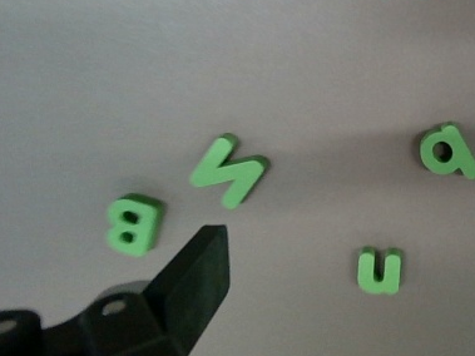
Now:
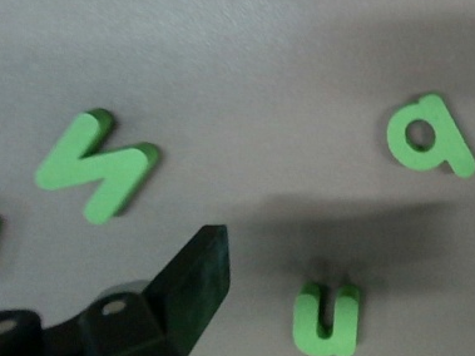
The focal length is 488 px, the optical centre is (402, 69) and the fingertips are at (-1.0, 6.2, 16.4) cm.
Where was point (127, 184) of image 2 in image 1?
[249, 183]
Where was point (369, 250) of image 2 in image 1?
[408, 225]
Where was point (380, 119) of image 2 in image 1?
[415, 140]
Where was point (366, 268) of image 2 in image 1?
[406, 237]
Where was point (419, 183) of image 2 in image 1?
[441, 182]
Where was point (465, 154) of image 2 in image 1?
[472, 164]
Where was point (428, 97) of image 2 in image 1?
[447, 126]
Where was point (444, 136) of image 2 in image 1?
[458, 152]
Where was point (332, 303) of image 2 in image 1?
[383, 259]
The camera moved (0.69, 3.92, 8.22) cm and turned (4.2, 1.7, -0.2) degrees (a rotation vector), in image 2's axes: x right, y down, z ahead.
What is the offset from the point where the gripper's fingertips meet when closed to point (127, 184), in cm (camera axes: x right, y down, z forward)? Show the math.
Match in image 1: (249, 183)
Lens distortion: small
Without the rotation = (249, 183) rotated by (-4.2, -1.7, 0.2) degrees = (229, 222)
Shift in x = 229 - 127 = 102 px
Pixels from centre = 229 - 402 = -173 px
Depth = (focal length * move right - pixels from centre * move ahead) / shift = (488 * 0.69 - (-173) * 8.22) / 102 = (336.72 - (-1422.06)) / 102 = 1758.78 / 102 = 17.2 cm
Right of the camera: about -9.8 cm
Down from the camera: about 4.1 cm
From the fingertips = (right, down, depth) - fingertips = (-9.8, 4.1, 17.2) - (-1.0, 6.2, 16.4) = (-8.8, -2.1, 0.8) cm
Between the fingers? no
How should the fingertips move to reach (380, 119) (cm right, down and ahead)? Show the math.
Match in image 1: (415, 140)
Lens distortion: small
Without the rotation = (415, 140) rotated by (-4.2, -1.7, 0.2) degrees = (400, 177)
Shift in y = 177 - 119 = 58 px
Pixels from centre = 177 - 69 = 108 px
Depth = (focal length * move down - pixels from centre * move ahead) / shift = (488 * 3.92 - 108 * 8.22) / 58 = (1912.96 - 887.76) / 58 = 1025.2 / 58 = 17.7 cm
Right of the camera = (x - centre x) * depth / focal length = (380 - 402) * 17.7 / 488 = -0.8 cm
Down from the camera = (y - centre y) * depth / focal length = (119 - 69) * 17.7 / 488 = 1.8 cm
From the fingertips = (right, down, depth) - fingertips = (-0.8, 1.8, 17.7) - (-1.0, 6.2, 16.4) = (0.2, -4.4, 1.3) cm
Between the fingers? no
